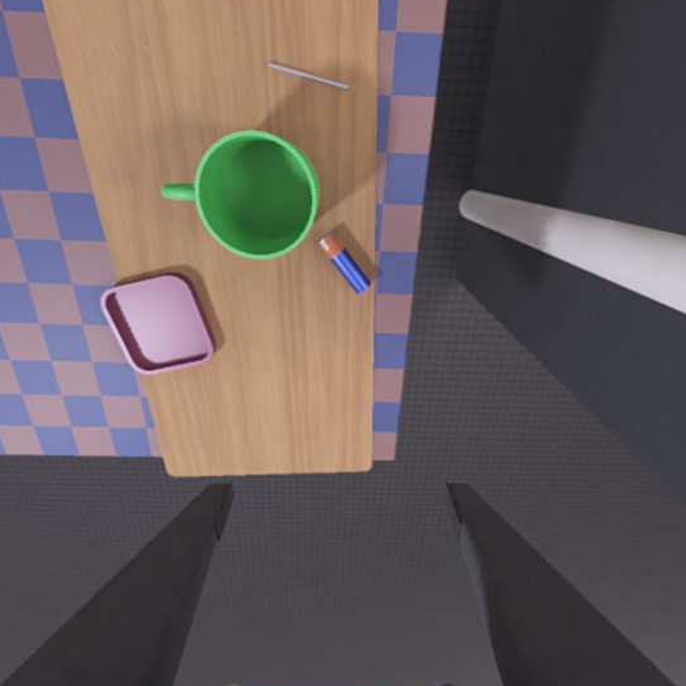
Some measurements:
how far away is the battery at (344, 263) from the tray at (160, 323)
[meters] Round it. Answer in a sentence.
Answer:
The distance separating the tray at (160, 323) and the battery at (344, 263) is roughly 0.21 meters.
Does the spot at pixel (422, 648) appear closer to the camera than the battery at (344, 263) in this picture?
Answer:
No.
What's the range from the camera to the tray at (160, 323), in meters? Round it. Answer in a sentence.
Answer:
The tray at (160, 323) sits 0.42 meters from the camera.
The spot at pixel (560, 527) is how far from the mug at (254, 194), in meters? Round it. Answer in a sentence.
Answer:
A string stretched from the mug at (254, 194) to the spot at pixel (560, 527) would measure 2.15 meters.
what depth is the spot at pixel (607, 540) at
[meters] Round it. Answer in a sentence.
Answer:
The estimated depth of the spot at pixel (607, 540) from the camera is 1.94 meters.
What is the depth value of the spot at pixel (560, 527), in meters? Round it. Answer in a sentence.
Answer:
The spot at pixel (560, 527) sits 1.89 meters from the camera.
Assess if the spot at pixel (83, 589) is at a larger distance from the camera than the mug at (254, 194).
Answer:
Yes.
